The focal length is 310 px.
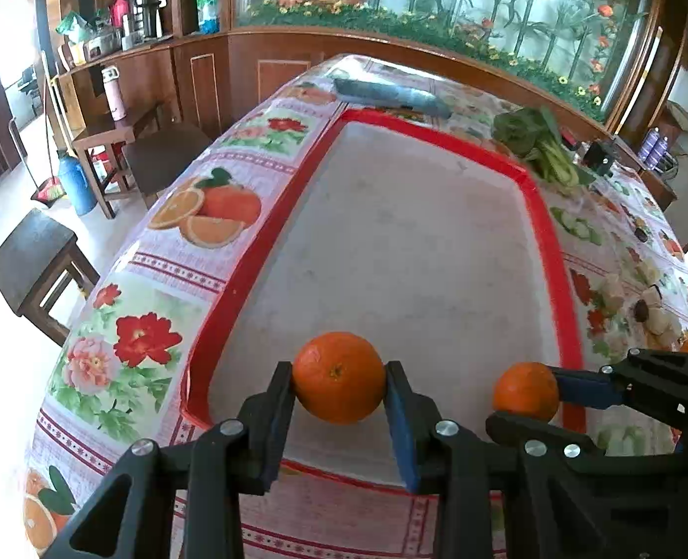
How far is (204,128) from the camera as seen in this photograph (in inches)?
46.87

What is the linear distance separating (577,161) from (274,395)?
62.1cm

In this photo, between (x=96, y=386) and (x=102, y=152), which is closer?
(x=96, y=386)

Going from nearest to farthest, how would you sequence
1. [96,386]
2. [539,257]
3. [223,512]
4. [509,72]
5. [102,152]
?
1. [223,512]
2. [96,386]
3. [539,257]
4. [509,72]
5. [102,152]

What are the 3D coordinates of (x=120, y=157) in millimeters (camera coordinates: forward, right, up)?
(1102, -1083, 614)

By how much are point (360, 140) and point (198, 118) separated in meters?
1.246

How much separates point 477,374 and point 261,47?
1.338m

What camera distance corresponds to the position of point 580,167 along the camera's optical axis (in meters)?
0.361

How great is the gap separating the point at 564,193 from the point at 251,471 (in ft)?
1.383

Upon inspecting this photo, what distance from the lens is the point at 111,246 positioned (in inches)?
41.75

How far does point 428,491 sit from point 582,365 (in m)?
0.145

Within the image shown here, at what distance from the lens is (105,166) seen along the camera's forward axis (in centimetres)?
112.1

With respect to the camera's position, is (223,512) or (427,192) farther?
(427,192)

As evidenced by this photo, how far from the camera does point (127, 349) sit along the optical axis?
13.1cm

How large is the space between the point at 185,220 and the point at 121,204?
147.9 centimetres

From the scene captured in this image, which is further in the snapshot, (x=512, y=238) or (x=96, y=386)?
(x=512, y=238)

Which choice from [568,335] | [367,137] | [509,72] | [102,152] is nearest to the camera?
[568,335]

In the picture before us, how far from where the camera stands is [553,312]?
178 mm

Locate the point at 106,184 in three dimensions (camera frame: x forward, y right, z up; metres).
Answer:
(1.083, -1.143, 0.476)

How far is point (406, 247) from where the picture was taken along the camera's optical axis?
205mm

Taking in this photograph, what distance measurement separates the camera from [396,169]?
0.261 metres

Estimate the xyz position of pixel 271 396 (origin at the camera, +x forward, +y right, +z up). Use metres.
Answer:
(0.091, -0.024, -0.038)

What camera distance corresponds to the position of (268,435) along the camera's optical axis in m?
0.075
